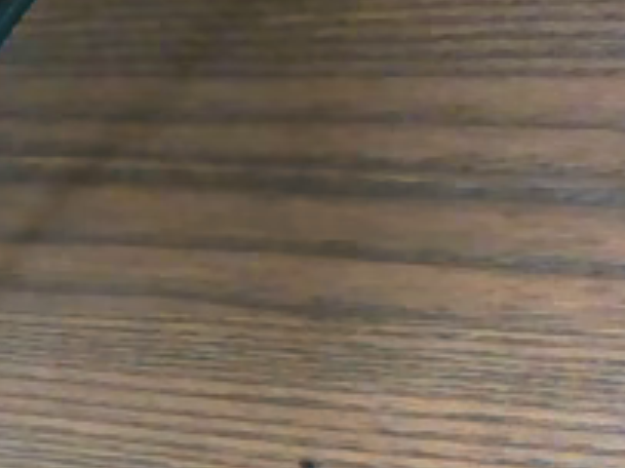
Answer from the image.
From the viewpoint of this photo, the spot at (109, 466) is 17 cm away.
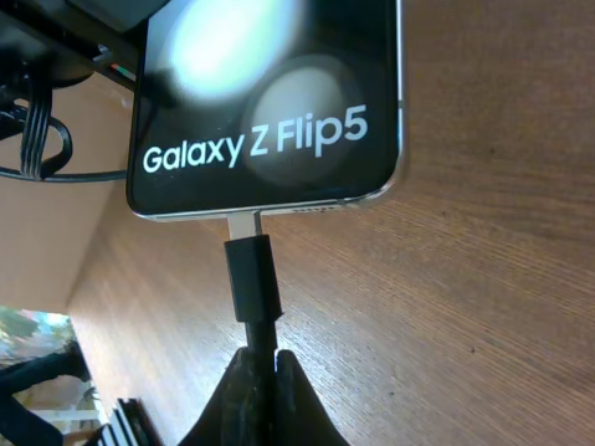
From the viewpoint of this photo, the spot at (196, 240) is 45 cm away.
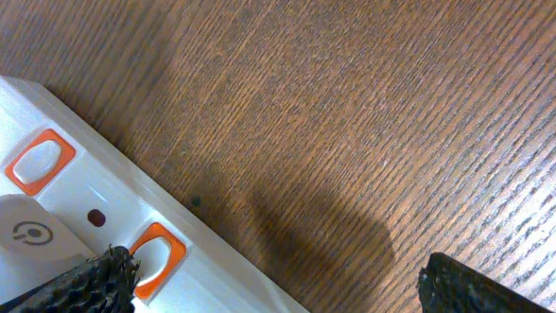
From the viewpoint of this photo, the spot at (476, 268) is 11 cm away.
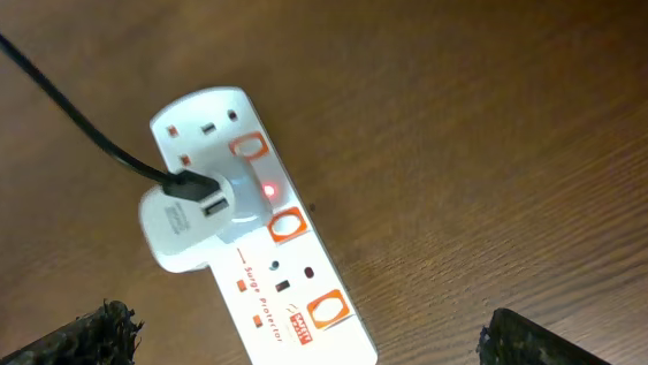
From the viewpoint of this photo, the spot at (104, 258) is 26 cm away.
